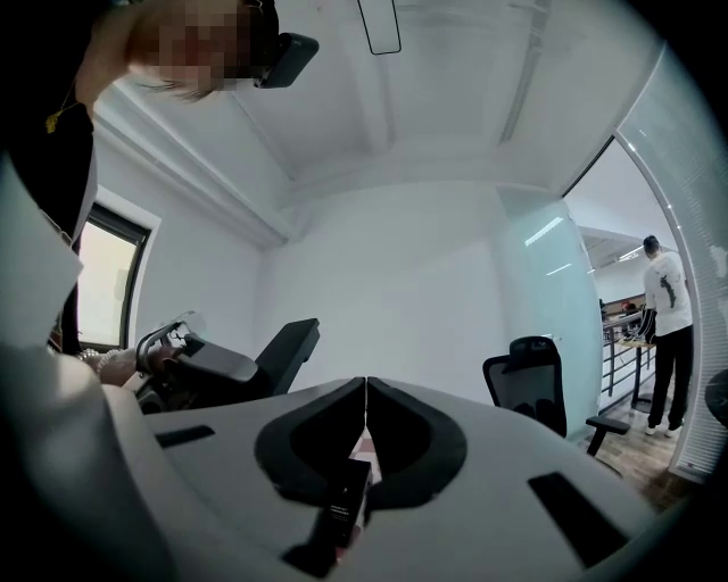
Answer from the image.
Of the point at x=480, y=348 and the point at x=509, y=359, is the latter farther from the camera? nope
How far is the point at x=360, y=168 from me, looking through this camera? Depth: 172.2 centimeters.
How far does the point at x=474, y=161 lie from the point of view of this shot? Roughly 140.6 centimeters from the viewpoint.
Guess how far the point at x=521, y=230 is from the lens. It's roughly 107.5 centimeters from the lens.
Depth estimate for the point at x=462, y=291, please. I'd say 111.7 centimeters.
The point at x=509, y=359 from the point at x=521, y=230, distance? Straight line: 106.5 centimeters.
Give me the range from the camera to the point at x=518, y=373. Its depth is about 65.9 centimeters.
